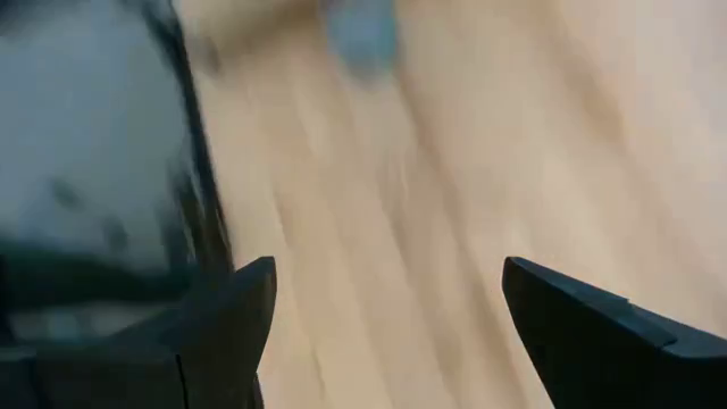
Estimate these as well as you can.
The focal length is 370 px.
Operator: How far is pixel x=281, y=52 from pixel x=291, y=91? [m] Leave out the unit.
Robot: 0.048
Operator: Compute the depth of pixel x=227, y=138 in camera coordinates. [m] Leave out the unit.
Robot: 0.372
Operator: What distance is pixel x=446, y=383 from the camera at? [m] Leave out the unit.
Robot: 0.267
Operator: Camera-to-pixel x=707, y=265 range? [m] Leave out the unit.
Robot: 0.238
